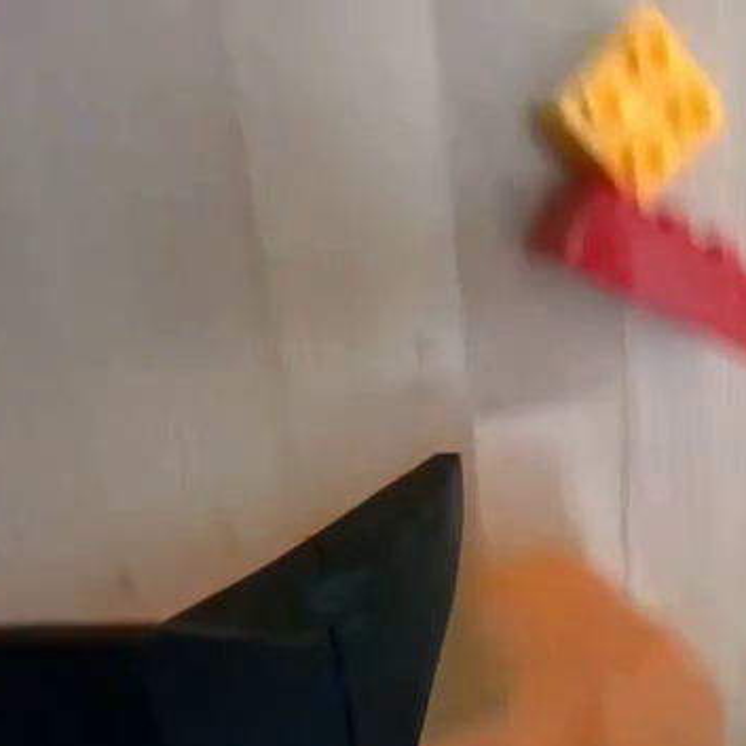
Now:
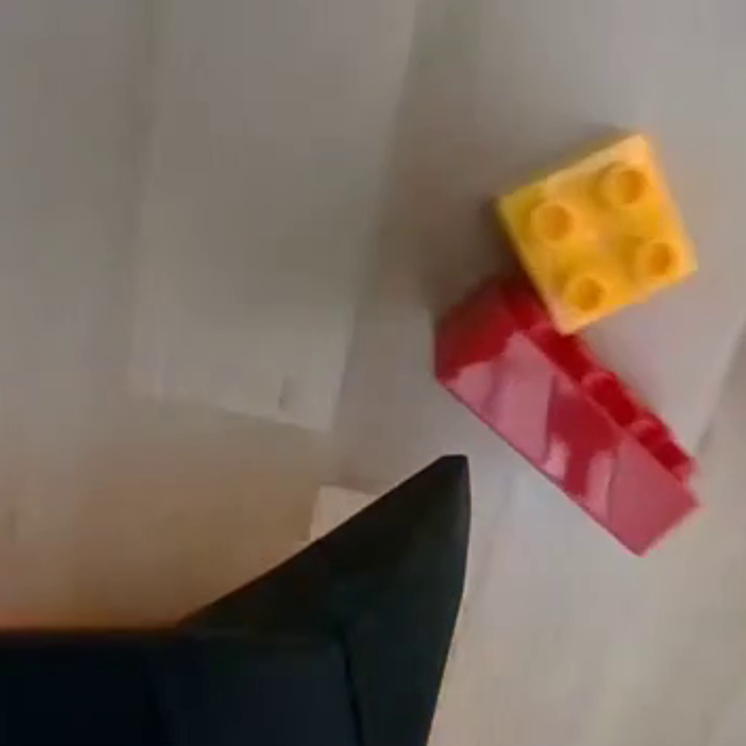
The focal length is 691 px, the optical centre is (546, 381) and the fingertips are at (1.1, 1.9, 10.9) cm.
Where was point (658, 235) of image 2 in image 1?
[690, 90]
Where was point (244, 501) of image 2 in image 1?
[412, 453]
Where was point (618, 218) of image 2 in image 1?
[657, 83]
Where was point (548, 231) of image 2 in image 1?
[606, 112]
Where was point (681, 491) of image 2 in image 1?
out of view
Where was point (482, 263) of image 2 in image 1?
[549, 169]
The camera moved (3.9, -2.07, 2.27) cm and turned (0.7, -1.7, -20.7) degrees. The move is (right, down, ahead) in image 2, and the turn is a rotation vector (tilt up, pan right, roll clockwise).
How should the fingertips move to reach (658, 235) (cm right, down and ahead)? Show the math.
In image 1: (690, 90)
Lens distortion: small
Without the rotation = (690, 90) rotated by (-0.7, 1.7, 20.7) degrees = (803, 171)
Parallax in x = 803 - 658 = 145 px
Pixels from centre = 803 - 546 = 257 px
Depth = (focal length * move right - pixels from centre * move ahead) / parallax = (691 * 3.9 - 257 * 2.27) / 145 = (2694.9 - 583.39) / 145 = 2111.51 / 145 = 14.6 cm
Right of the camera = (x - centre x) * depth / focal length = (658 - 546) * 14.6 / 691 = 2.4 cm
Down from the camera = (y - centre y) * depth / focal length = (235 - 381) * 14.6 / 691 = -3.1 cm
Offset = (right, down, depth) - fingertips = (2.4, -3.1, 14.6) - (1.1, 1.9, 10.9) = (1.3, -5.0, 3.7) cm
Between the fingers? no
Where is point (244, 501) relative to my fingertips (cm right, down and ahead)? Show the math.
In image 1: (412, 453)
Lens distortion: small
Without the rotation = (412, 453) rotated by (-0.7, 1.7, 20.7) degrees = (414, 413)
Parallax in x = 414 - 244 = 170 px
Pixels from centre = 414 - 546 = -132 px
Depth = (focal length * move right - pixels from centre * move ahead) / parallax = (691 * 3.9 - (-132) * 2.27) / 170 = (2694.9 - (-299.64)) / 170 = 2994.54 / 170 = 17.6 cm
Right of the camera = (x - centre x) * depth / focal length = (244 - 546) * 17.6 / 691 = -7.7 cm
Down from the camera = (y - centre y) * depth / focal length = (501 - 381) * 17.6 / 691 = 3.1 cm
Offset = (right, down, depth) - fingertips = (-7.7, 3.1, 17.6) - (1.1, 1.9, 10.9) = (-8.8, 1.2, 6.7) cm
Between the fingers? no
